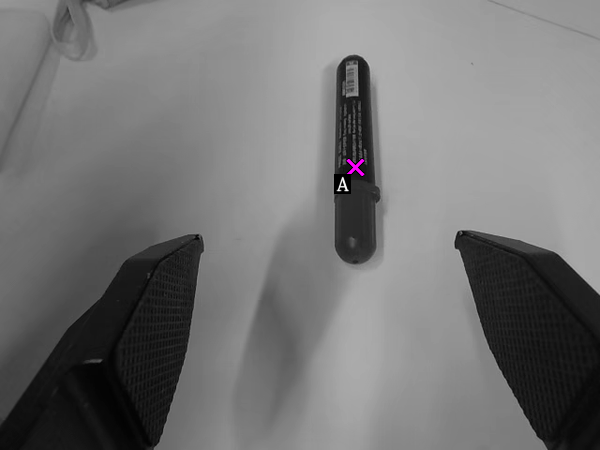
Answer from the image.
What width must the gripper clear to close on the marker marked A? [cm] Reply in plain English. 1.6 centimetres
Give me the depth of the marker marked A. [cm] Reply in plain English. 14.7 centimetres or so.
